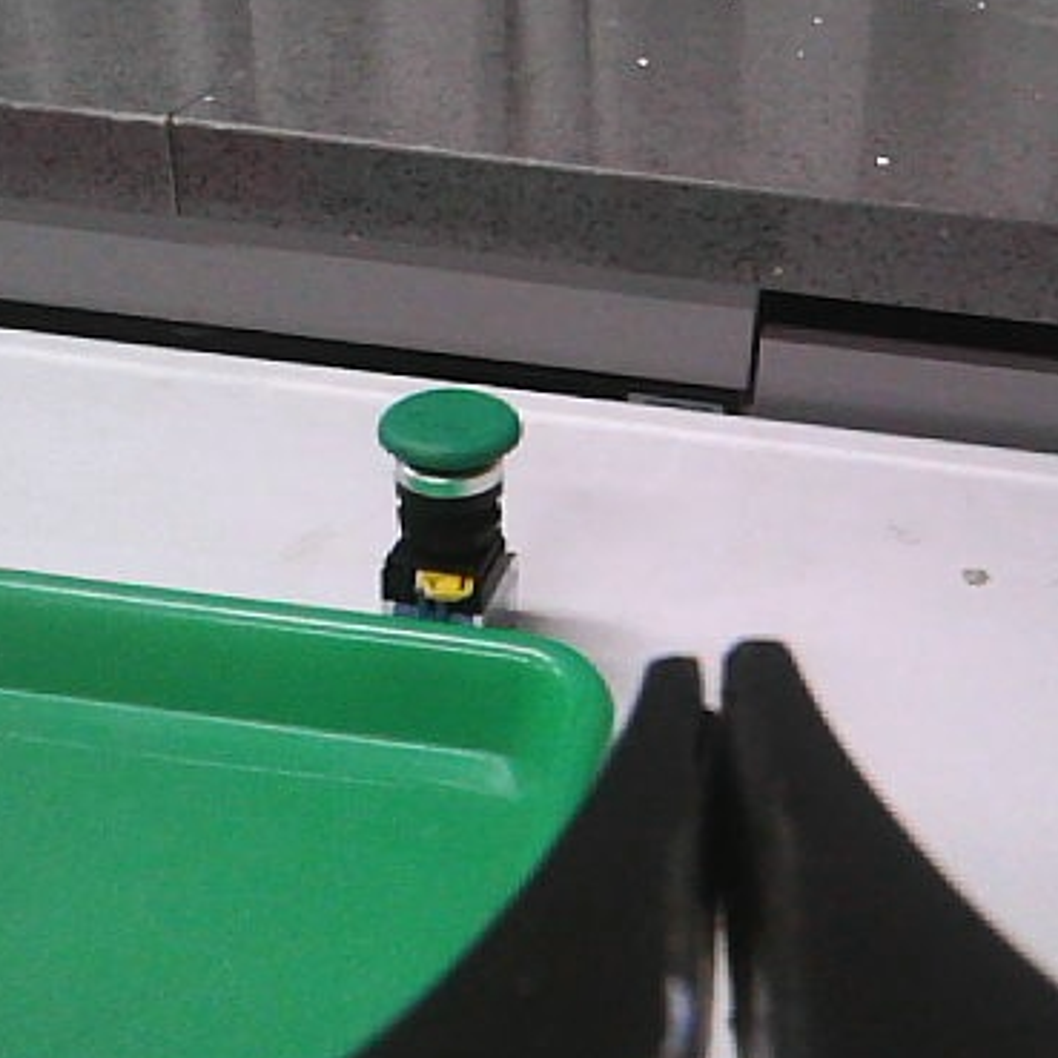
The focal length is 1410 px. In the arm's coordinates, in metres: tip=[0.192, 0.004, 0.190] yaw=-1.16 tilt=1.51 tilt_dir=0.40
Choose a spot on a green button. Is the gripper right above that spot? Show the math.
Green button: at (437, 431)
Spot straight below the gripper: below the picture
Gap right in the picture ≈ -0.068 m
Gap up in the picture ≈ 0.245 m
Picture right, in the arm's axes = (cos(yaw), sin(yaw)) = (cos(-1.16), sin(-1.16)) = (0.399, -0.917)
Picture up, in the arm's axes = (-sin(yaw), cos(yaw)) = (0.917, 0.399)
Move = gap right × picture right + gap up × picture up = -0.068 × (0.399, -0.917) + 0.245 × (0.917, 0.399) = (0.198, 0.160) m
Goal = tip + move = (0.192, 0.004) + (0.198, 0.160) = (0.390, 0.164) m
Length of the move = √(0.198² + 0.160²) = 0.255 m
Lined up (within 0.02 m)? 0.255 ≥ 0.02, so no
